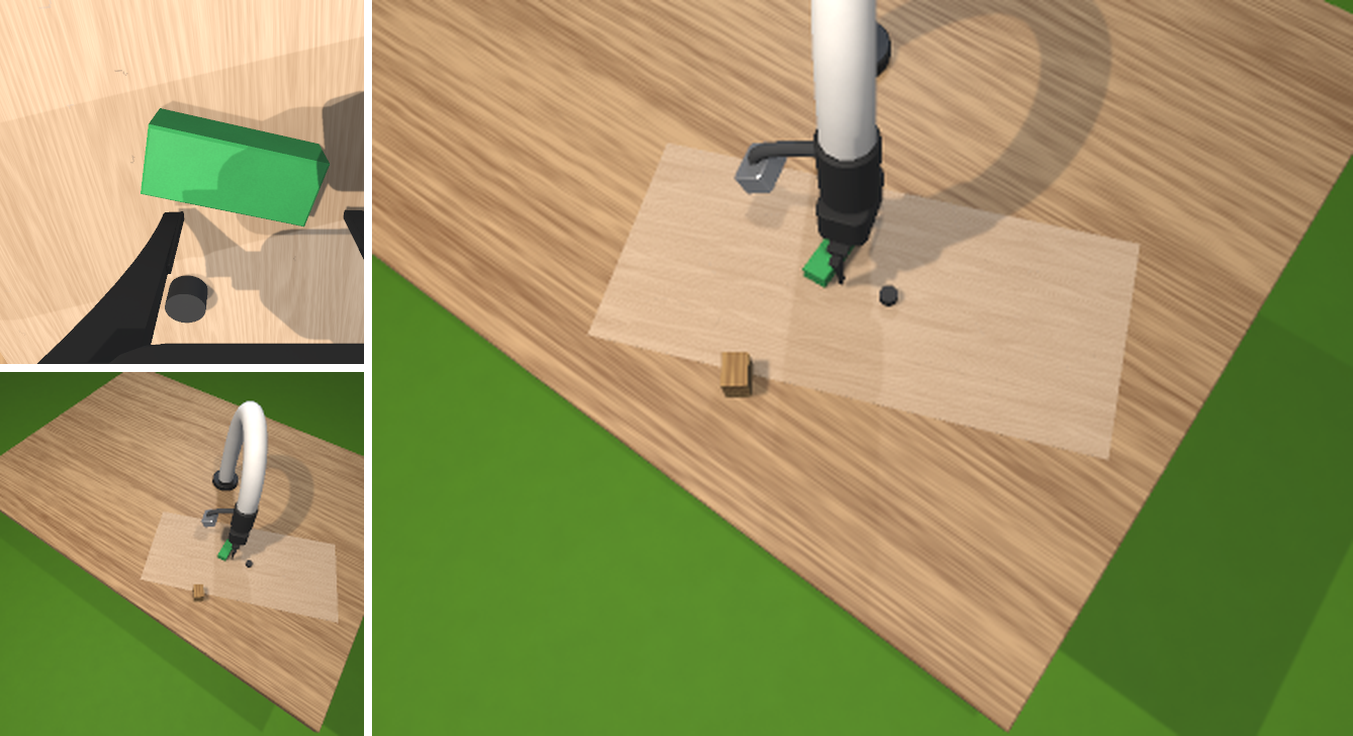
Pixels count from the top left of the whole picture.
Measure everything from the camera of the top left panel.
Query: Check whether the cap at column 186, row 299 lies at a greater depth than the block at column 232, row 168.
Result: Yes
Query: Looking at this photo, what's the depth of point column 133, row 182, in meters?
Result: Depth: 0.151 m.
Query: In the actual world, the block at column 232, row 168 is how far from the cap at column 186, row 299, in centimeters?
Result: I'd say 7.8 cm.
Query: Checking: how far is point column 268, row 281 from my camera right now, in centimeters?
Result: 16.7 cm, roughly.
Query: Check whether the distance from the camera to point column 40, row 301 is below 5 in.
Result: No
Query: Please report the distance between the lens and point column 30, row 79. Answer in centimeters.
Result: Approximately 13.5 cm.
